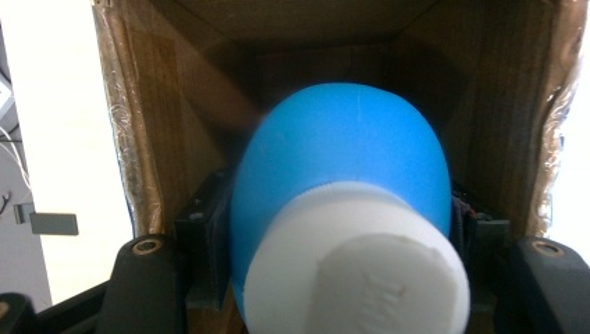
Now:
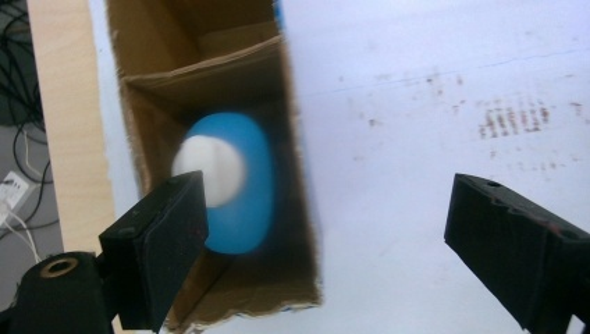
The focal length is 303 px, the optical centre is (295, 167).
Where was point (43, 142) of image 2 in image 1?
hidden
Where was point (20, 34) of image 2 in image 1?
out of view
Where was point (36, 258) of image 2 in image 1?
[25, 173]
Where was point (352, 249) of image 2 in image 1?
hidden
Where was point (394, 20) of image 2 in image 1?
out of view
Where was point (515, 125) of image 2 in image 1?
out of view
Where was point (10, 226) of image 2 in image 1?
out of view
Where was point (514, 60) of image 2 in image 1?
out of view
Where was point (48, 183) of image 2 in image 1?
hidden
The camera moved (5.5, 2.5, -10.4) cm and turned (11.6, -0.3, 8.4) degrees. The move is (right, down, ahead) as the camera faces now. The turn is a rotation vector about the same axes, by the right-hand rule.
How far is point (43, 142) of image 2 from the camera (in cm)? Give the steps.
Match in image 1: hidden, so can't triangulate
Depth: about 103.5 cm
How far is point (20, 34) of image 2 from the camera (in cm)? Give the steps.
Match in image 1: out of view, so can't triangulate
Depth: about 103.8 cm
